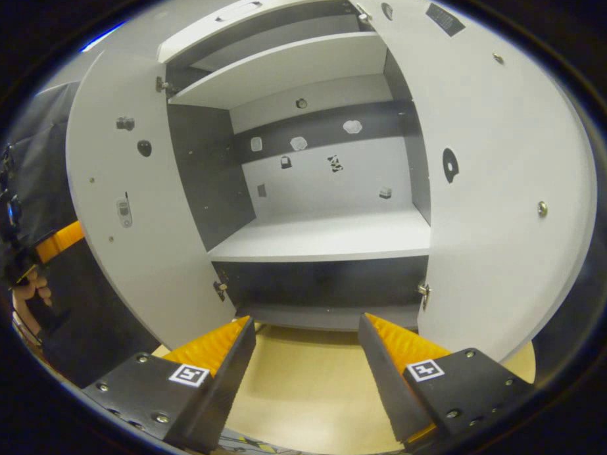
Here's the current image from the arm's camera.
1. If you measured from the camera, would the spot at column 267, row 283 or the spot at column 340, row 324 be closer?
In the depth comparison of the spot at column 267, row 283 and the spot at column 340, row 324, the closer one is the spot at column 340, row 324.
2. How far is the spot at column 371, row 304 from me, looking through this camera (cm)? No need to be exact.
Seen from the camera, the spot at column 371, row 304 lies at a depth of 50 centimetres.
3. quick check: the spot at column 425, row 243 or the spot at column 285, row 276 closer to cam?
Comparing how far the spot at column 425, row 243 and the spot at column 285, row 276 are from the camera, the nearer is the spot at column 425, row 243.
